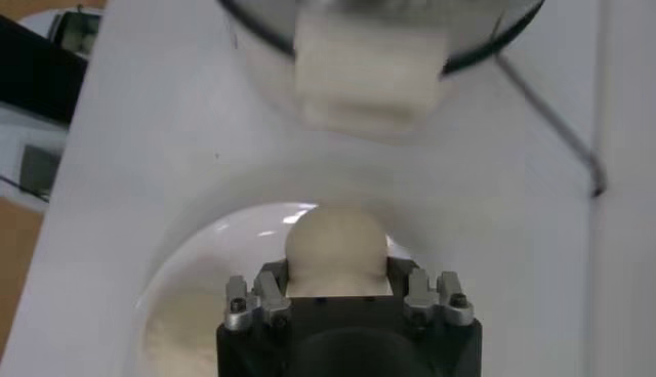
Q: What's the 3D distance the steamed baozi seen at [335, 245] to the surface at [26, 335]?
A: About 33.5 cm.
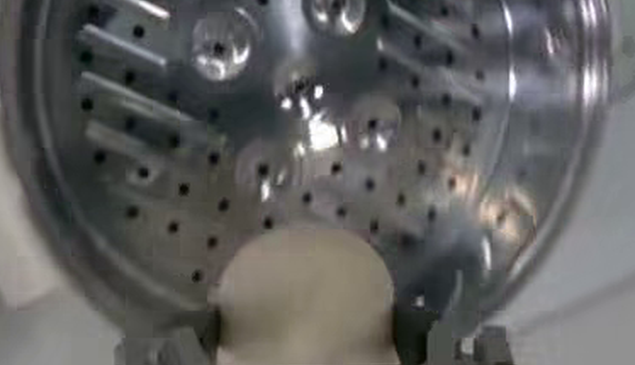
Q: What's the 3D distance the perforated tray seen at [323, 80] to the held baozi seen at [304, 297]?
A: About 14.0 cm.
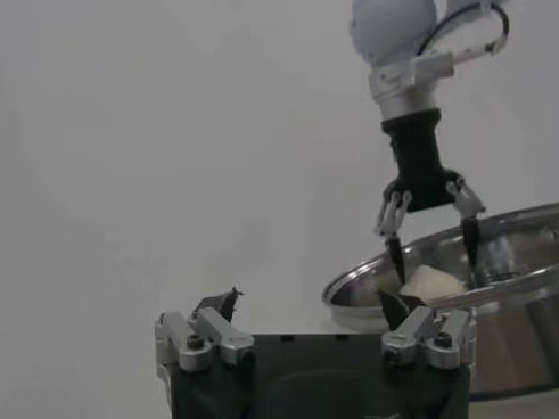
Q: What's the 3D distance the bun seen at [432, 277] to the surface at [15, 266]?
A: About 62.4 cm.
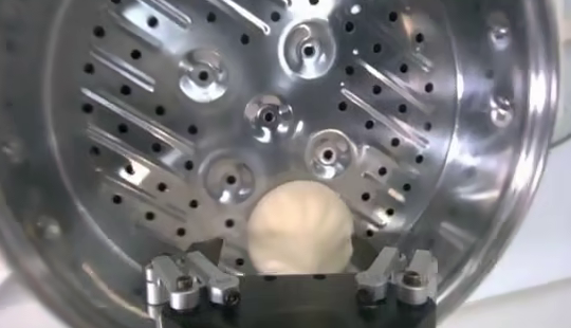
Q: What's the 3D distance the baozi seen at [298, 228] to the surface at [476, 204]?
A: About 11.6 cm.
